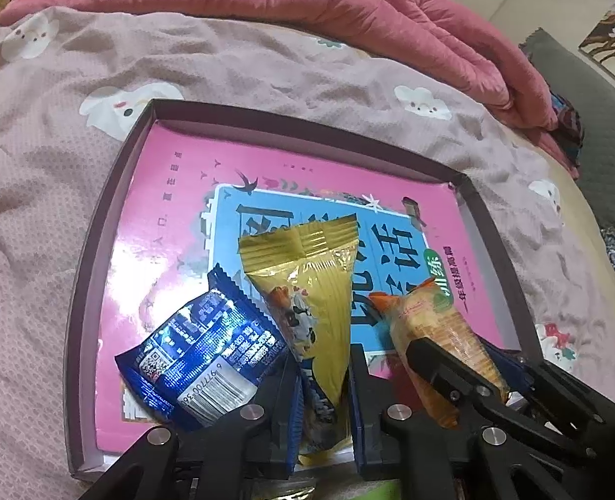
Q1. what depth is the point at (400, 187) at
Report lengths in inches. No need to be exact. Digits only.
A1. 11

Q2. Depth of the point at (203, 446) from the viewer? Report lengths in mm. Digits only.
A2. 64

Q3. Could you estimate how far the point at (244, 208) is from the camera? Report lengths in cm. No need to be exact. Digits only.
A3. 19

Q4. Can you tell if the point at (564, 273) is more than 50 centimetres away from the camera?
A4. no

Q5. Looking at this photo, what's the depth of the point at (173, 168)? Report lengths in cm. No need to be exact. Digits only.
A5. 19

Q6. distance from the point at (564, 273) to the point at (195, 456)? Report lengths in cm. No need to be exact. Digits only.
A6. 47

